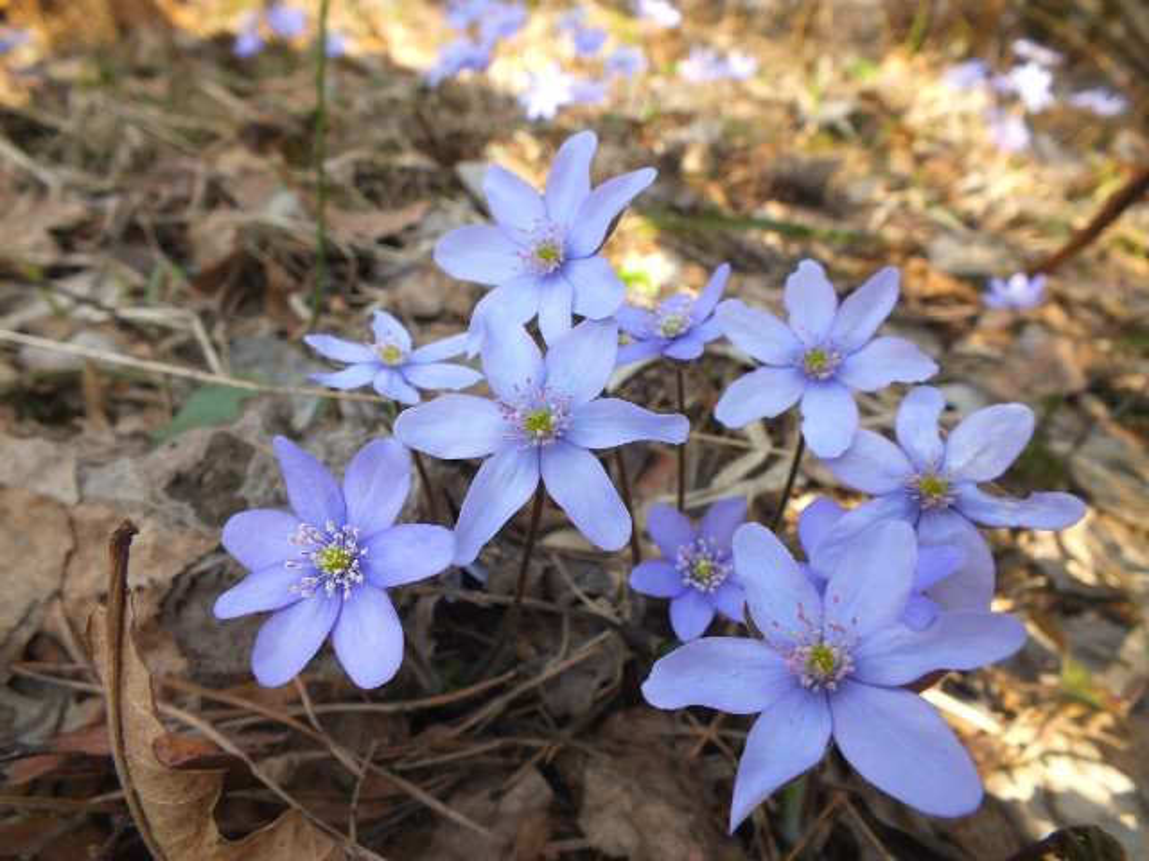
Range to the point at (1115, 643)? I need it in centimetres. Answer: 10.8
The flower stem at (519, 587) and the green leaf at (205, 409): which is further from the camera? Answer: green leaf
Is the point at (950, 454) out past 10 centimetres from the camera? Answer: No
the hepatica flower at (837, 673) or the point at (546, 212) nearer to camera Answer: hepatica flower at (837, 673)
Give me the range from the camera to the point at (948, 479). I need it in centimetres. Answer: 7.9
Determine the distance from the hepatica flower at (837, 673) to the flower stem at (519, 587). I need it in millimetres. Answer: 31
